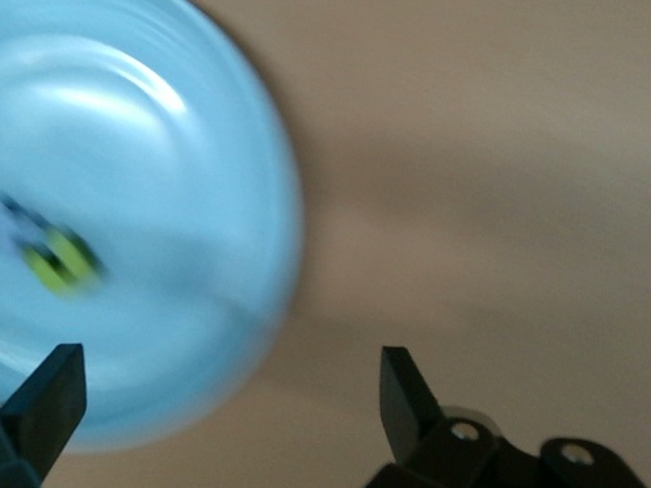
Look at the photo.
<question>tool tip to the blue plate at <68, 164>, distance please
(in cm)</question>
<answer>around 11.2cm</answer>
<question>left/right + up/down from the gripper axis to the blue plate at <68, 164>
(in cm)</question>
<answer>left 7.2cm, up 6.5cm</answer>
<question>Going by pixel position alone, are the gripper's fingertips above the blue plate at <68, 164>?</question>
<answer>no</answer>
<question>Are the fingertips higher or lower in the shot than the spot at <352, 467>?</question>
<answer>higher</answer>
